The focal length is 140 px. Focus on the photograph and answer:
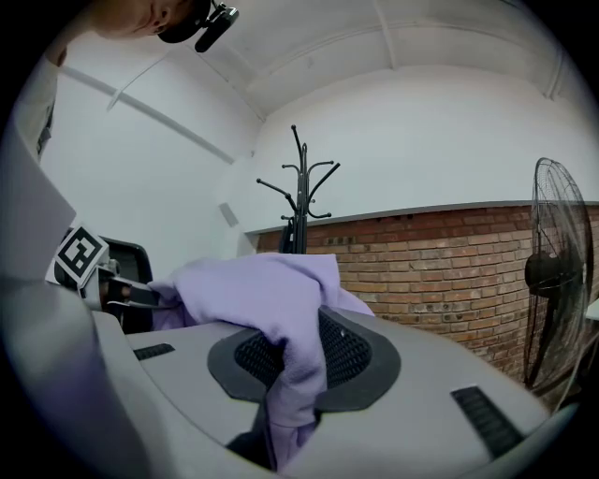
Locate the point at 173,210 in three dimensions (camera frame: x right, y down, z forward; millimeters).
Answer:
(-949, -206, 800)

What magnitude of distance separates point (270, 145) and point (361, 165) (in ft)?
3.286

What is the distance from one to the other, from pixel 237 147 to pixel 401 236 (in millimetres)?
1645

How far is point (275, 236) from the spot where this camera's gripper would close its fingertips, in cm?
110.5

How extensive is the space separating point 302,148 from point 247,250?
938mm

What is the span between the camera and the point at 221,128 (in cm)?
106.4

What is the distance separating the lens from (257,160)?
132.2cm

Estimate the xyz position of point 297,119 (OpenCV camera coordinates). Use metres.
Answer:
(-0.072, -1.224, 1.196)

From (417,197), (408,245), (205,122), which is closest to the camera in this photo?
(417,197)

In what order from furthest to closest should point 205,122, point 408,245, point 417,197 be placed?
point 205,122, point 408,245, point 417,197

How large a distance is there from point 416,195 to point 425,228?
20.7 cm

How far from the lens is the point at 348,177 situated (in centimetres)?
79.1

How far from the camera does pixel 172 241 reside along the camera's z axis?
2.584 feet

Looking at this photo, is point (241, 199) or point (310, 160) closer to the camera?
point (310, 160)

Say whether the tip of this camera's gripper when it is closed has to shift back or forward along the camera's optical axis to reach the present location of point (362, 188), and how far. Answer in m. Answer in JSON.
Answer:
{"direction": "forward", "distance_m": 0.628}

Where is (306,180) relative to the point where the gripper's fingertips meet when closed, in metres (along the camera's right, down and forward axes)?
(0.018, -0.310, 0.488)

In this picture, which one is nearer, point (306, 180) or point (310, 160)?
point (306, 180)

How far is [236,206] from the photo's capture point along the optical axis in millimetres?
1142

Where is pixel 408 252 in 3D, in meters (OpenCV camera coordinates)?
(0.574, 0.077, 0.672)

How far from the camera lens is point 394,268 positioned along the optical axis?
694 millimetres

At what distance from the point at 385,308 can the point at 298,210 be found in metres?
0.692

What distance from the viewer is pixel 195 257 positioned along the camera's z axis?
3.026ft

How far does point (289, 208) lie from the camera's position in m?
0.966

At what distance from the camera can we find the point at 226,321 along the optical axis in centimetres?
7.5

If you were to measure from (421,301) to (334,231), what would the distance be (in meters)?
0.660

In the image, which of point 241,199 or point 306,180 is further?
point 241,199

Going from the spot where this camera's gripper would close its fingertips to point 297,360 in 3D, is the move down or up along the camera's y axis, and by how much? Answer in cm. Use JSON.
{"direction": "down", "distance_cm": 2.8}
